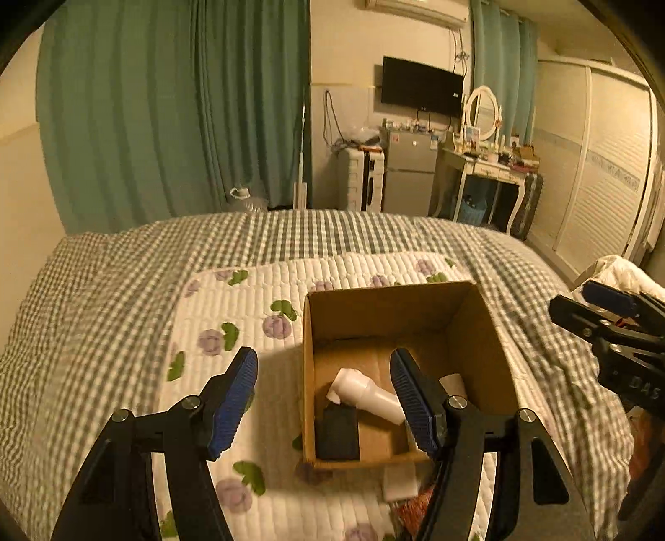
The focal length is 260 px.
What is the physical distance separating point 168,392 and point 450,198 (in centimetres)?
231.2

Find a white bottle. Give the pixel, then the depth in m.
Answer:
(366, 395), 0.271 m

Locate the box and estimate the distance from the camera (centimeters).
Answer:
(484, 334), 26.8 centimeters

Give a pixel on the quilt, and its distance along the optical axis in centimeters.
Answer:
[257,318], 37.9 centimeters

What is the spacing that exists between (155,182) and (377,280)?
4.582 ft

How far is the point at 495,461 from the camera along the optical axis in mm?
213

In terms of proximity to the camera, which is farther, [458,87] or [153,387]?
[458,87]

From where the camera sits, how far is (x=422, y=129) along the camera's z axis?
1.666 m

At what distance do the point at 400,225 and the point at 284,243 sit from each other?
0.880 ft

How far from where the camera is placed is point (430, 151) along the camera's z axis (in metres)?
1.716

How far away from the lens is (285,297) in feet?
1.358

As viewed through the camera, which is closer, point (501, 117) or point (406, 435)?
point (406, 435)

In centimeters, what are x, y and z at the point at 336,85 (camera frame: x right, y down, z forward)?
(4.6, -148.0, 168.1)

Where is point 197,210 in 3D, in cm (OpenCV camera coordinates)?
(-104.7, -48.5, 178.8)

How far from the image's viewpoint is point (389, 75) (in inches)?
62.30

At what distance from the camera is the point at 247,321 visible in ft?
1.223

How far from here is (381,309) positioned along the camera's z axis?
318mm

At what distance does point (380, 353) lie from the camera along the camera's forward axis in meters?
0.343

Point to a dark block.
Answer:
(337, 431)

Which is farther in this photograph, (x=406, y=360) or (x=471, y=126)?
(x=471, y=126)

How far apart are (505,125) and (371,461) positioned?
2.754 m
